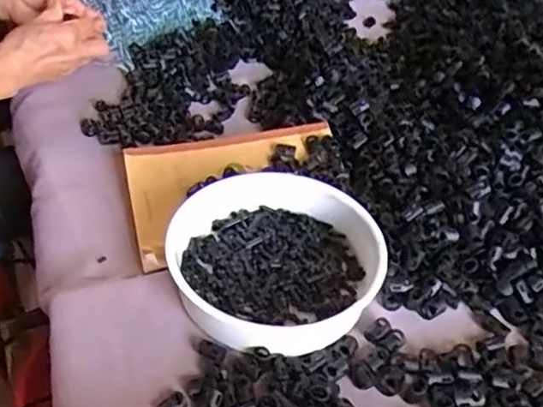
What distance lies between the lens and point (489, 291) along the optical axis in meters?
0.47

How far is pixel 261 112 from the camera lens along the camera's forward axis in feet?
2.17

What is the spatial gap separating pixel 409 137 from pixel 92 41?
1.205ft

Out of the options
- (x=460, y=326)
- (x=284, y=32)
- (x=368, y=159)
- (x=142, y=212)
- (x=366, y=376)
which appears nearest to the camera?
(x=366, y=376)

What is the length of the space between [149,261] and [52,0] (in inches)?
14.97

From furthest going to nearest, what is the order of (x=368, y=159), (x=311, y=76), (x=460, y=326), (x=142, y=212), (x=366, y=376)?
(x=311, y=76)
(x=368, y=159)
(x=142, y=212)
(x=460, y=326)
(x=366, y=376)

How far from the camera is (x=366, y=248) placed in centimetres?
48.2

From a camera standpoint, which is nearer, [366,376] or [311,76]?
[366,376]

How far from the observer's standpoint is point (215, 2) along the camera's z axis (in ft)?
2.45

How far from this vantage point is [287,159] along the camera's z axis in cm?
57.9

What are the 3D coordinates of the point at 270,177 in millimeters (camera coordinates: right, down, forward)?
(-2, -21, 512)

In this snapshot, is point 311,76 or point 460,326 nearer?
point 460,326

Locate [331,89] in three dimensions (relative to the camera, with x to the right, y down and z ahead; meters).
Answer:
(0.062, -0.118, 0.637)

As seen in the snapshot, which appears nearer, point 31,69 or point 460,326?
point 460,326

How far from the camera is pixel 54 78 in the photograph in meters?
0.66

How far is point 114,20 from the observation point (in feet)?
2.47

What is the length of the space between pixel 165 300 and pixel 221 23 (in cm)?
40.8

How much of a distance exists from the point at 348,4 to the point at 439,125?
1.032 ft

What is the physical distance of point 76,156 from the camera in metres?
0.59

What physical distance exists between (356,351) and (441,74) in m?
0.36

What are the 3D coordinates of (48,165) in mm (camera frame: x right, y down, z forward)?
(-220, -37, 570)

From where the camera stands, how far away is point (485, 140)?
1.907 ft

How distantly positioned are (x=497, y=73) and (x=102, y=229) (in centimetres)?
42.4
